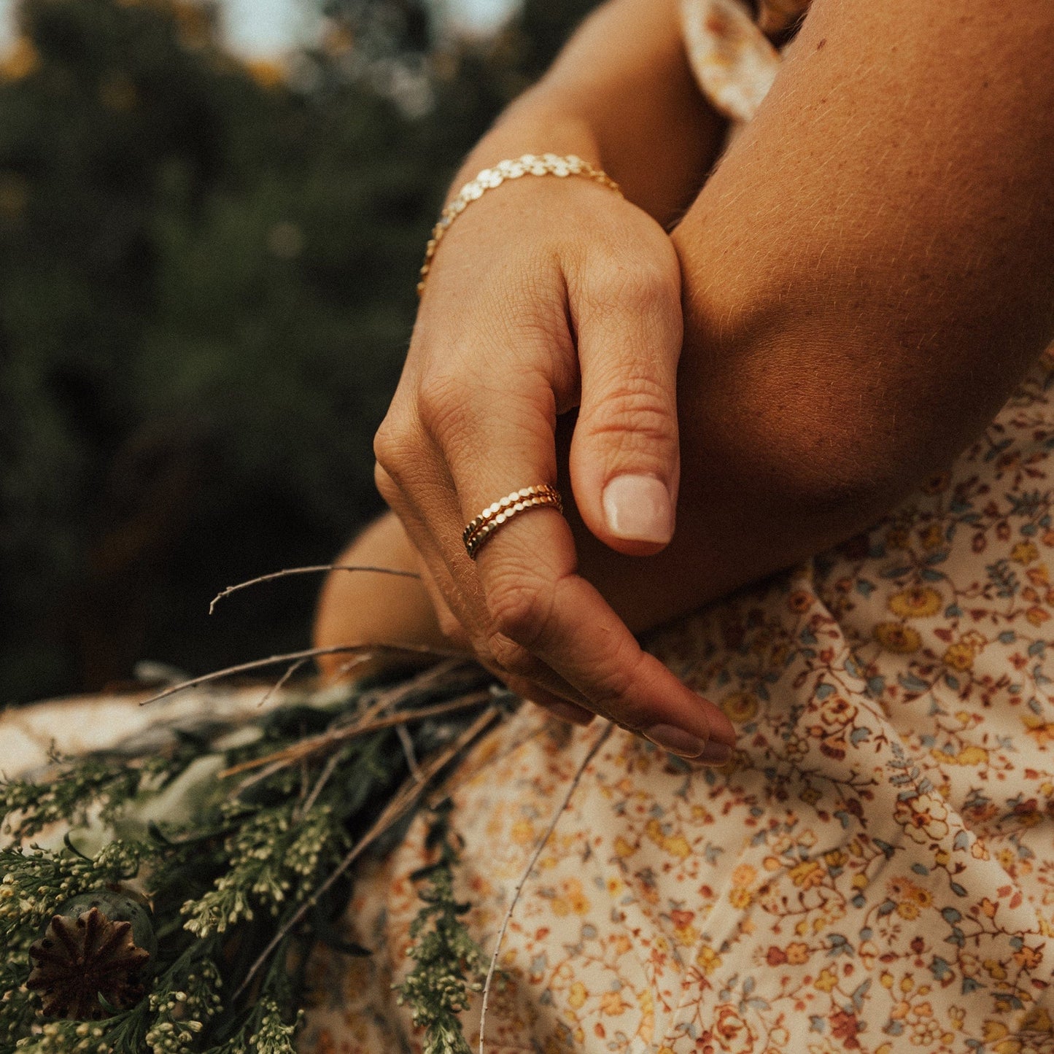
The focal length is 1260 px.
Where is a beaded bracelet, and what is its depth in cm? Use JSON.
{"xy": [497, 179], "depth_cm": 28.3}
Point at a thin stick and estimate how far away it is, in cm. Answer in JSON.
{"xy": [297, 656], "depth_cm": 30.7}
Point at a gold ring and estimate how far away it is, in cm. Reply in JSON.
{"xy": [508, 512], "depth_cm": 22.5}
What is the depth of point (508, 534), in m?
0.225
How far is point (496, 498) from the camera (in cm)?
22.7
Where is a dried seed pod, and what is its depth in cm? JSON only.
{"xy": [94, 955], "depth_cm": 24.9}
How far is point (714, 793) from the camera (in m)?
0.279
